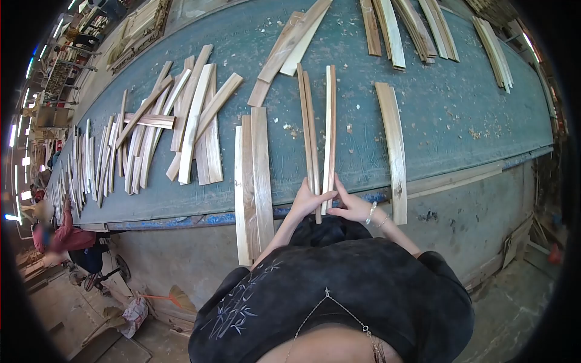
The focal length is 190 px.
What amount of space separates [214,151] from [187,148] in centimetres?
9.4

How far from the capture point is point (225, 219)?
1.962 feet

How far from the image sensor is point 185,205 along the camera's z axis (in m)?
0.564

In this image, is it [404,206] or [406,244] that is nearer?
[406,244]

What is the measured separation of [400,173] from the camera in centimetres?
44.2

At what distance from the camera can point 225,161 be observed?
563 mm

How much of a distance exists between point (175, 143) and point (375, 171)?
0.638 m

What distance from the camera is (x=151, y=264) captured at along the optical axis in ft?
5.340

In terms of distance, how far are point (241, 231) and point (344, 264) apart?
358 mm

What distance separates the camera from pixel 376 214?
13.98 inches

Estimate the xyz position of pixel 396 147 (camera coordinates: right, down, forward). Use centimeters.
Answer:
(29.2, -9.7, 44.9)

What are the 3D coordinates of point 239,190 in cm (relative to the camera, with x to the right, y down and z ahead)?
(-14.4, 2.1, 51.2)

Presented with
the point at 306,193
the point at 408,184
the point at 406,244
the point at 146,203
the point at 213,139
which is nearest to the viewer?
the point at 406,244

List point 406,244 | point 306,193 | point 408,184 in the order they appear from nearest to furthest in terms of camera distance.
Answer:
point 406,244, point 306,193, point 408,184

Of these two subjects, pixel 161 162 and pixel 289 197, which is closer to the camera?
pixel 289 197

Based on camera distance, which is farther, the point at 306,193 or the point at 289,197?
the point at 289,197

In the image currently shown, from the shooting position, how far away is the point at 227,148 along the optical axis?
0.560m

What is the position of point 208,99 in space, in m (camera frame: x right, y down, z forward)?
(-0.269, -0.275, 0.527)

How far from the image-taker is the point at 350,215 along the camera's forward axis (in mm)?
388

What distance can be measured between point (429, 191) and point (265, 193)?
53.1 centimetres

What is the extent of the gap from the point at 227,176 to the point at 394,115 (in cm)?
53.7

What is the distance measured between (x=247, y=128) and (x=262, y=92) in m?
0.124

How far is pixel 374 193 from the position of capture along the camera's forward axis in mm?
535
